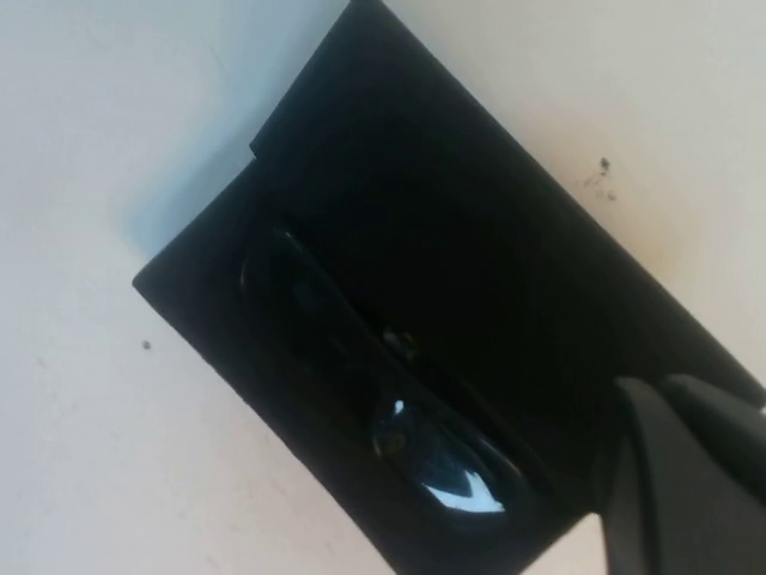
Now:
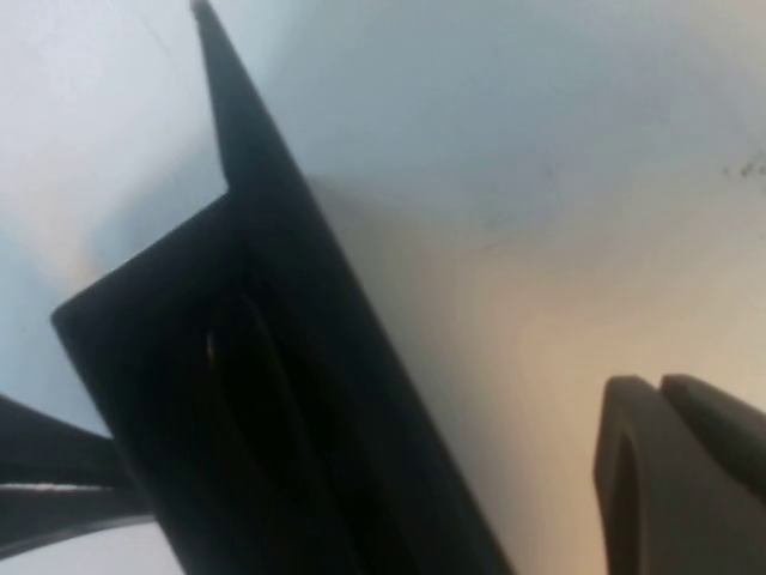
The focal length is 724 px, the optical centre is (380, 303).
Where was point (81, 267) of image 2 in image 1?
[121, 216]
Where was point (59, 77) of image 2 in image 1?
[122, 68]
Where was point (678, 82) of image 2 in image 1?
[577, 133]
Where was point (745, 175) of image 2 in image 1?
[611, 192]
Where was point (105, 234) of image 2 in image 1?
[148, 192]
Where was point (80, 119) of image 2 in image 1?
[138, 102]
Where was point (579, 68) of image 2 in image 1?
[520, 118]
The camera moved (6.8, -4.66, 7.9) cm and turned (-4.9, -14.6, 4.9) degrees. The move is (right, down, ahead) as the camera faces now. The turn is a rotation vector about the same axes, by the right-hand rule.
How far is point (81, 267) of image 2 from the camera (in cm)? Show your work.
Match in image 1: (121, 216)
Lens distortion: small
Without the rotation = (121, 216) rotated by (4.9, 14.6, -4.9) degrees = (305, 173)
Disparity in x = 305 − 81 = 224 px
Pixels from centre = 305 − 380 = -75 px
Depth = (focal length × move right − pixels from centre × move ahead) ÷ disparity = (724 × 6.8 − (-75) × 7.9) ÷ 224 = (4923.2 − (-592.5)) ÷ 224 = 5515.7 ÷ 224 = 24.6 cm
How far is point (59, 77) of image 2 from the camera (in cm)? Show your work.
Match in image 1: (122, 68)
Lens distortion: small
Without the rotation = (122, 68) rotated by (4.9, 14.6, -4.9) degrees = (291, 28)
Disparity in x = 291 − 59 = 232 px
Pixels from centre = 291 − 380 = -89 px
Depth = (focal length × move right − pixels from centre × move ahead) ÷ disparity = (724 × 6.8 − (-89) × 7.9) ÷ 232 = (4923.2 − (-703.1)) ÷ 232 = 5626.3 ÷ 232 = 24.3 cm
